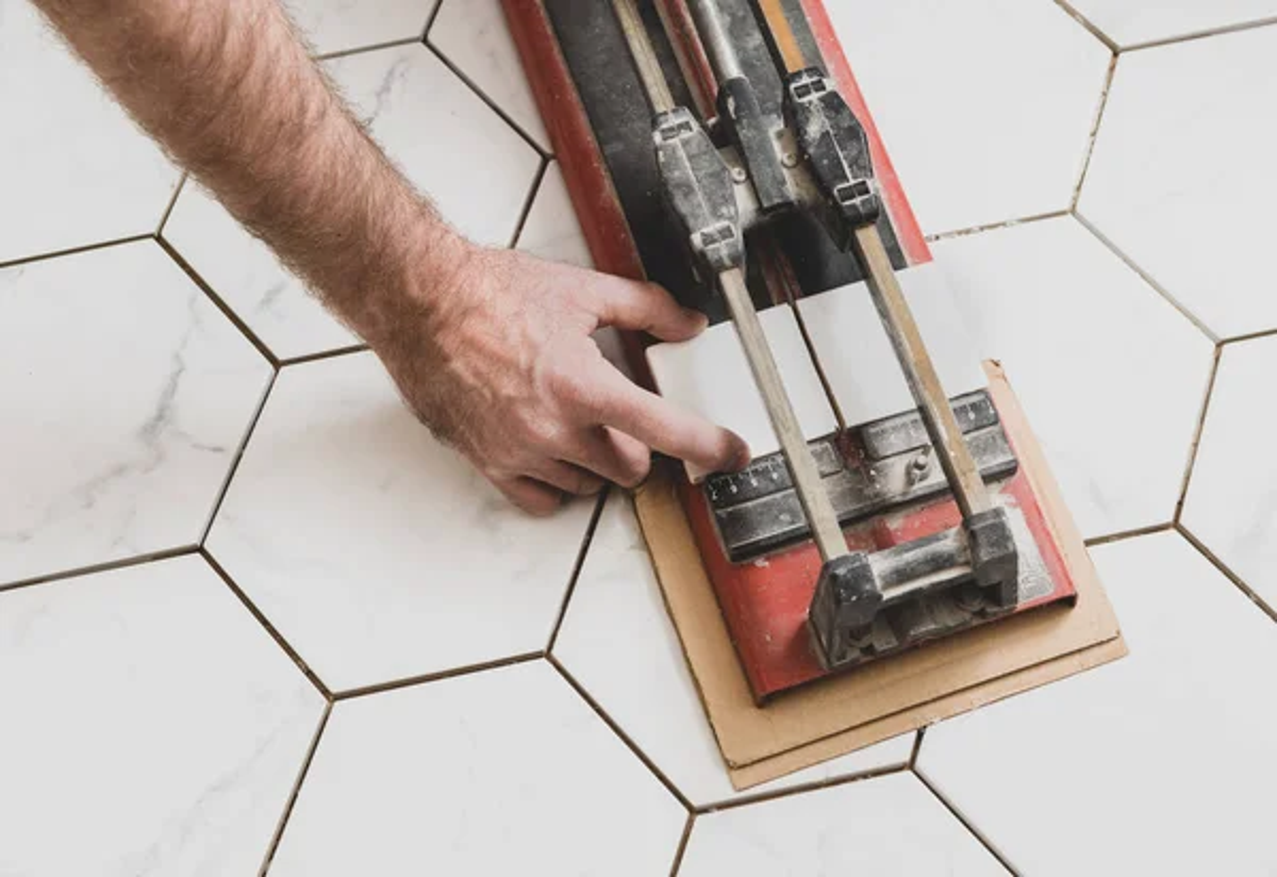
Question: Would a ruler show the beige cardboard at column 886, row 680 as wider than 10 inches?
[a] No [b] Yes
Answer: [a]

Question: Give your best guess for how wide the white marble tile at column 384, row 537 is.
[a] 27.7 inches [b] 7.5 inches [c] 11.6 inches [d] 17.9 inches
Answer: [b]

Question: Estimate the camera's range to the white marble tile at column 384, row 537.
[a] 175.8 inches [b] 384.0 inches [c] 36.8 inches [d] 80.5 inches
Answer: [c]

